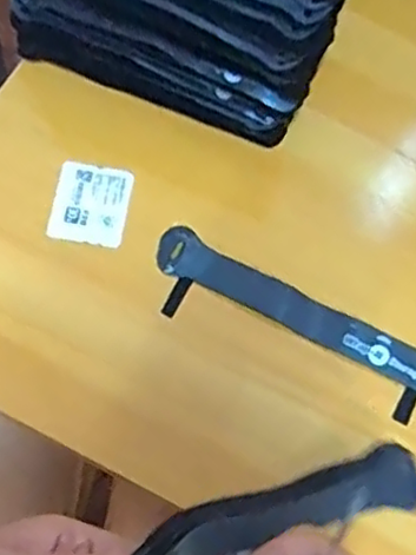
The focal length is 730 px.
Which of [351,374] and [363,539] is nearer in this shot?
[363,539]

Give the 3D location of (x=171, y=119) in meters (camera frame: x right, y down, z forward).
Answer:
(-0.028, -0.110, 0.550)

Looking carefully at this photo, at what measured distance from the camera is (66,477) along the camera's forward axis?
51.5 cm

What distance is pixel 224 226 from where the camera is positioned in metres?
0.510

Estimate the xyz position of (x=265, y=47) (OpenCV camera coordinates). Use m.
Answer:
(0.034, -0.137, 0.481)

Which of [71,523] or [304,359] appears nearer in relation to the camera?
[71,523]

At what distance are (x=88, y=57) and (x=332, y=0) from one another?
0.563ft

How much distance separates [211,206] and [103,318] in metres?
0.114

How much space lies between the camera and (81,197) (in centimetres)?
50.5

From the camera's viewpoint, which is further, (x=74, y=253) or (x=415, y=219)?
(x=415, y=219)

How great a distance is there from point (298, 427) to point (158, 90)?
256mm

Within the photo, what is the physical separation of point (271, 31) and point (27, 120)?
18.1cm

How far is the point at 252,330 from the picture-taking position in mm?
470

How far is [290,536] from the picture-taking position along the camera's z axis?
0.867 ft

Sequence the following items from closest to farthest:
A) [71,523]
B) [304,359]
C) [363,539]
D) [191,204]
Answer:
1. [71,523]
2. [363,539]
3. [304,359]
4. [191,204]

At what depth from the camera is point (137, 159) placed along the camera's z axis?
0.531 m

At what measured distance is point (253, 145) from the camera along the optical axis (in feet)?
1.793

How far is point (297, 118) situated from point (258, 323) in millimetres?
160

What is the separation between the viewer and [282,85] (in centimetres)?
49.0

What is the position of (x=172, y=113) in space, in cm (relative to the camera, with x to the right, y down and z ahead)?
(-2.7, -11.4, 55.1)

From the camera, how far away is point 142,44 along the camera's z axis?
0.513 m

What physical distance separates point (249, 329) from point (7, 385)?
157 millimetres

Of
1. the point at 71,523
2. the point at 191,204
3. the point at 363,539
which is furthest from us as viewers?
the point at 191,204
